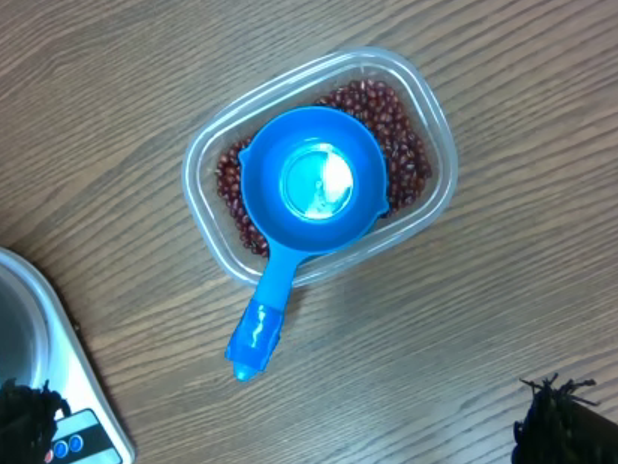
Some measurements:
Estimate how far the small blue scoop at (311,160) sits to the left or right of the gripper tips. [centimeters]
Right 1.1 centimeters.
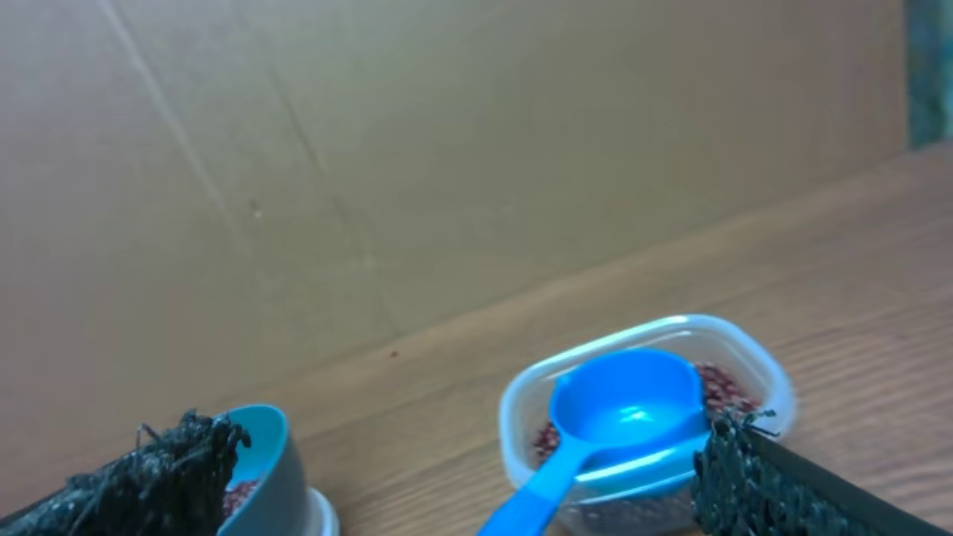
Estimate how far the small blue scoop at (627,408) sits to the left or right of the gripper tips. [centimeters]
Right 10.1 centimeters.
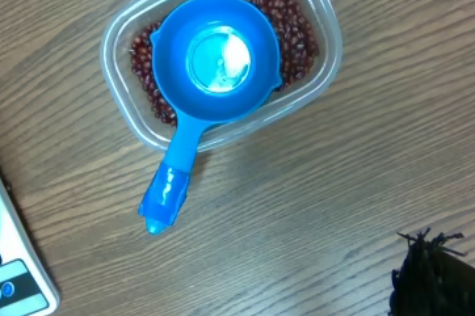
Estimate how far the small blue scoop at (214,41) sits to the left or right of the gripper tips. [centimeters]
Right 1.1 centimeters.
